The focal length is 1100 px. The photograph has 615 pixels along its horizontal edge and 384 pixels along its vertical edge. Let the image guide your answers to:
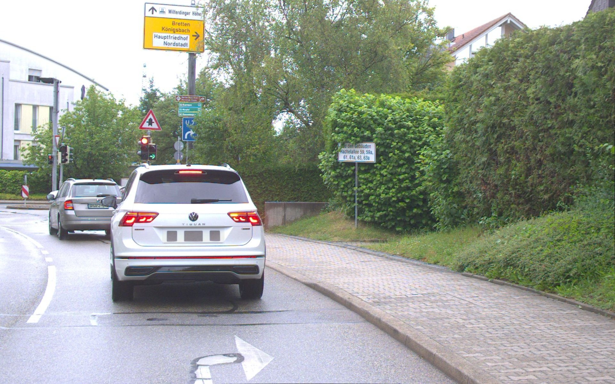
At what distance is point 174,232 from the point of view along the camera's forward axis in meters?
12.2

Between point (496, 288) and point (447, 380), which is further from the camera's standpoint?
point (496, 288)

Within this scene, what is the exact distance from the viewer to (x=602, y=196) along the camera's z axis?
45.5 feet

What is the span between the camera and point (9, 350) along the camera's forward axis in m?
9.67

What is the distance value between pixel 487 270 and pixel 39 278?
658 cm

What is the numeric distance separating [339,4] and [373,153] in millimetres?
10834

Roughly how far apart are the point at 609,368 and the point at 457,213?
39.0 ft

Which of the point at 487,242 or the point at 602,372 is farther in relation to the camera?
the point at 487,242

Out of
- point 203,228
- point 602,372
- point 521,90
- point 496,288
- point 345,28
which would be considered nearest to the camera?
point 602,372

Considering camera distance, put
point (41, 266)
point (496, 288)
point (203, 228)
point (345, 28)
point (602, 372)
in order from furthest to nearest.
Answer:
point (345, 28) → point (41, 266) → point (496, 288) → point (203, 228) → point (602, 372)

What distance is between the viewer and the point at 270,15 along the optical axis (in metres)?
33.0

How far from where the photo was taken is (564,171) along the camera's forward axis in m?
15.7

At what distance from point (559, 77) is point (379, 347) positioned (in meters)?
7.51

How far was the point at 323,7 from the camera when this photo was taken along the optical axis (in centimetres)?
3301

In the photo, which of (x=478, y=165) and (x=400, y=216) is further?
(x=400, y=216)

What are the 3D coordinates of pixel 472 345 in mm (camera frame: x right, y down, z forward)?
(1436, 1338, 9409)

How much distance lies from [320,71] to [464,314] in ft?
74.3

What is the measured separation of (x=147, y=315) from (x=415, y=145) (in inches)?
496

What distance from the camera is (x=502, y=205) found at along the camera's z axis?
1818cm

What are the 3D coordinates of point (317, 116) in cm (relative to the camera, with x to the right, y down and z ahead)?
(36, -220, 3382)

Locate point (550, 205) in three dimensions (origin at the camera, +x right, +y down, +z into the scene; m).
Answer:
(3.73, 0.26, 16.71)

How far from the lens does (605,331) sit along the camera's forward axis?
1009 cm

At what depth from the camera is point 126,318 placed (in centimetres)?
1195
